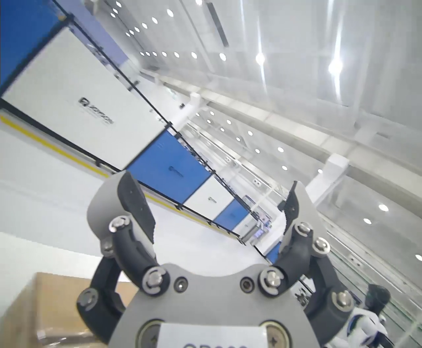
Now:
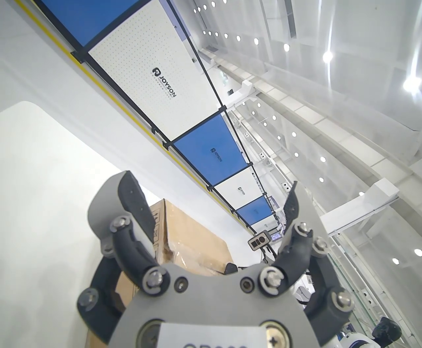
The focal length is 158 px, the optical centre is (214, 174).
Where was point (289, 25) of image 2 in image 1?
[220, 35]
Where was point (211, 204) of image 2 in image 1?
[184, 223]
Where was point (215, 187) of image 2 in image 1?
[184, 204]
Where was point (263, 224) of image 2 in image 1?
[243, 226]
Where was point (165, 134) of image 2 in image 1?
[112, 164]
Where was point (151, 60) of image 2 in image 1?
[75, 91]
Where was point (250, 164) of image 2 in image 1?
[213, 172]
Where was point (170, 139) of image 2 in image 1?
[120, 168]
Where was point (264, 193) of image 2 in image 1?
[235, 196]
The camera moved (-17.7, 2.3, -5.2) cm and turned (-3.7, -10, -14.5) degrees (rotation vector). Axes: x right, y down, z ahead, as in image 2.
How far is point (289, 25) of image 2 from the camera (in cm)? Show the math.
Match in image 1: (220, 35)
Lens distortion: too large to triangulate
Depth ≈ 670.3 cm
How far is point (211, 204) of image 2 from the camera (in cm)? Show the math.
Match in image 1: (184, 223)
Lens distortion: small
With the camera's turn undone = (184, 223) rotated by (3.7, 10, 14.5) degrees = (202, 206)
Parallax in x = 202 − 211 = -9 px, too small to triangulate
Depth ≈ 325.5 cm
